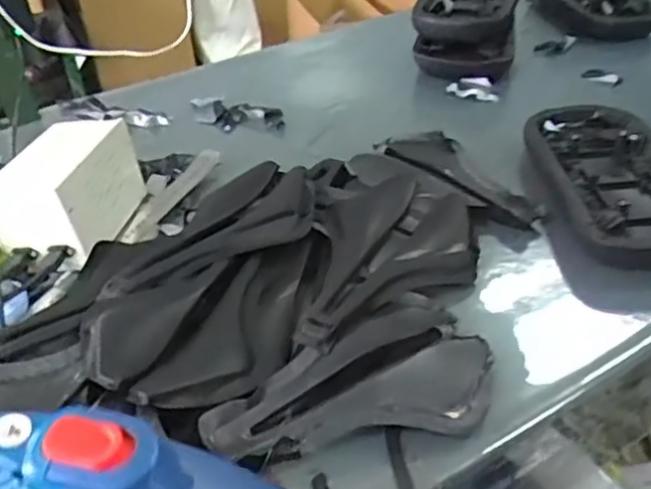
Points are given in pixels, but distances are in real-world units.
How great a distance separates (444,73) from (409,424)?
2.127 feet

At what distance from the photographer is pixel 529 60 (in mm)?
1073

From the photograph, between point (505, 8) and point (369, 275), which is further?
point (505, 8)

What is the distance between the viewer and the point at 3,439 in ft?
0.625

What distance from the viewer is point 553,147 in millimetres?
777

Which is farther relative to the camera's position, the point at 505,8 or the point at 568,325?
the point at 505,8

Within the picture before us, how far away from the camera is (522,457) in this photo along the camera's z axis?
0.536 metres

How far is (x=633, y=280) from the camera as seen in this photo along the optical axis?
0.631m

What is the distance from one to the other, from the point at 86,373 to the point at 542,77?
0.898 metres

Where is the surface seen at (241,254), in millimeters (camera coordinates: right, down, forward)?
(-81, 10, 635)

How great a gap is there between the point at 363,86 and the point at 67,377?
743mm

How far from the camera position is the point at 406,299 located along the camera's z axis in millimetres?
604

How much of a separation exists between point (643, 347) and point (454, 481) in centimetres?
21.8

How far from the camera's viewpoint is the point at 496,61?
0.987 metres

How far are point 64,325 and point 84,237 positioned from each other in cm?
11.6

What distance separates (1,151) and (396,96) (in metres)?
0.615

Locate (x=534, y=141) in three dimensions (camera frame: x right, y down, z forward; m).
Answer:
(0.243, -0.120, 0.761)

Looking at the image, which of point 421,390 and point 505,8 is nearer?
point 421,390

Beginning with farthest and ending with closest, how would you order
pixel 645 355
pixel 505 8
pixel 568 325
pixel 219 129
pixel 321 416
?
1. pixel 505 8
2. pixel 219 129
3. pixel 568 325
4. pixel 645 355
5. pixel 321 416

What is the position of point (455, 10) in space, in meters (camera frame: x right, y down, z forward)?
(0.200, -0.360, 1.003)

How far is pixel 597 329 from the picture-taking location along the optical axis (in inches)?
28.38

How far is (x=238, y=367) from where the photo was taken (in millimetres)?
530

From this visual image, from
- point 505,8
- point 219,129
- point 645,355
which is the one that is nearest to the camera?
point 645,355
